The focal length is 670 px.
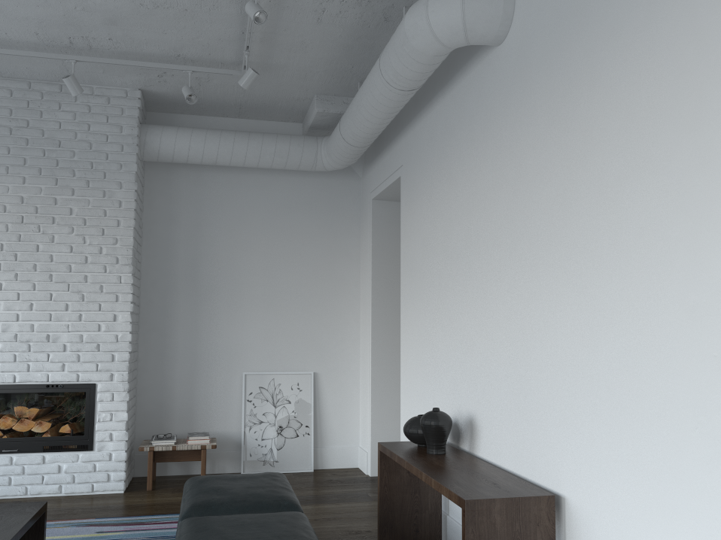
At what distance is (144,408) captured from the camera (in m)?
5.81

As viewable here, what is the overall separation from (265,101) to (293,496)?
3.59 meters

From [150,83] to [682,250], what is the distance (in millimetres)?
4513

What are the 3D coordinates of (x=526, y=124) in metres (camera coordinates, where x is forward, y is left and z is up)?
(3.04, -0.76, 0.67)

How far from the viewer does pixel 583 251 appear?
2.54 m

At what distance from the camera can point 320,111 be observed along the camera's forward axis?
5.59 metres

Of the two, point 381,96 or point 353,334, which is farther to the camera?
point 353,334

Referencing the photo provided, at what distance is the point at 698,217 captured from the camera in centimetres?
195

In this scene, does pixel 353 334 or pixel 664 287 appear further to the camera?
pixel 353 334

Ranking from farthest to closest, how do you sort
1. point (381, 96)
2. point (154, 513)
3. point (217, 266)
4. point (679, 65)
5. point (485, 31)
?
1. point (217, 266)
2. point (154, 513)
3. point (381, 96)
4. point (485, 31)
5. point (679, 65)

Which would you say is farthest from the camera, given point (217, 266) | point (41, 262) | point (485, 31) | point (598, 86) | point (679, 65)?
point (217, 266)

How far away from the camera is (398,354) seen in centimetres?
594

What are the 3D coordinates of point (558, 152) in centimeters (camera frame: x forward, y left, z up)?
(275, -82, 49)

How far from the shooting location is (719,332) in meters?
1.85

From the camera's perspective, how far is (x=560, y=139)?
274cm

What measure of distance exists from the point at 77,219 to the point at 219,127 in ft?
5.20

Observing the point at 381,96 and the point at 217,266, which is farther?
the point at 217,266

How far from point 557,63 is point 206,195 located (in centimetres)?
399

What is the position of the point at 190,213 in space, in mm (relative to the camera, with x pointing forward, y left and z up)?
(6050, 1534, 507)

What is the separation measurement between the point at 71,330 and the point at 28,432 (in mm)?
820

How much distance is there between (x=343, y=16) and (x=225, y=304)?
288 cm

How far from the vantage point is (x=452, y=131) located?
3.99 meters

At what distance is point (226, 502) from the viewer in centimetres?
311
